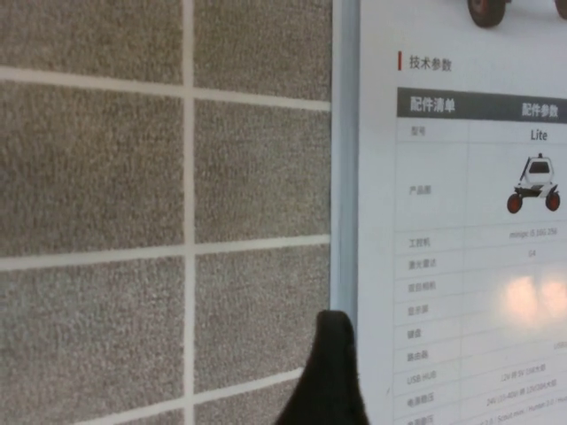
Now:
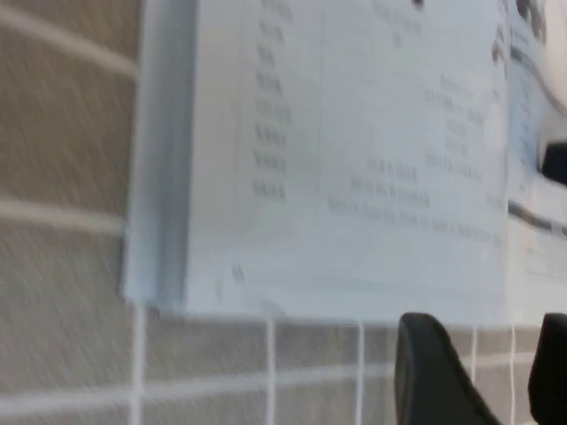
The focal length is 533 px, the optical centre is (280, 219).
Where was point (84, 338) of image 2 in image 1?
out of view
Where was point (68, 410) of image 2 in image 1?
out of view
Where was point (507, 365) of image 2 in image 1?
out of view
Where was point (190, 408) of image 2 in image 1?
out of view
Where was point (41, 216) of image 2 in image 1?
out of view
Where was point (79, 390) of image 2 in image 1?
out of view
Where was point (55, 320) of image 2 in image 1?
out of view
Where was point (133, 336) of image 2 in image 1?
out of view
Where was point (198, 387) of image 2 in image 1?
out of view
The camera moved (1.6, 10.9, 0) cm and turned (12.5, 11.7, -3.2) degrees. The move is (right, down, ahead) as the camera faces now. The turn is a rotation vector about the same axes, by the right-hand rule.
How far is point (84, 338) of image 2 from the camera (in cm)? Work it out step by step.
In image 1: out of view, so can't triangulate
Estimated depth: about 15.2 cm
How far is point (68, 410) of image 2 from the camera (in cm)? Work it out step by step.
In image 1: out of view, so can't triangulate
Estimated depth: about 14.8 cm
